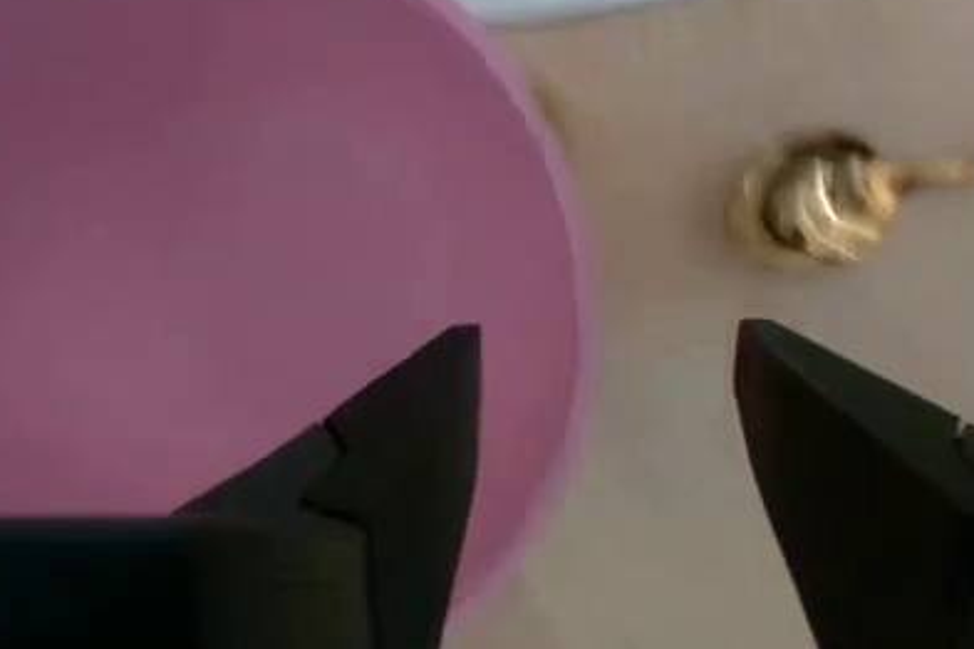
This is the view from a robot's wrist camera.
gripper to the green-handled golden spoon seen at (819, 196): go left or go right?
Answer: right
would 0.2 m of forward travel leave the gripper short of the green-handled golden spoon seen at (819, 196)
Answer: no
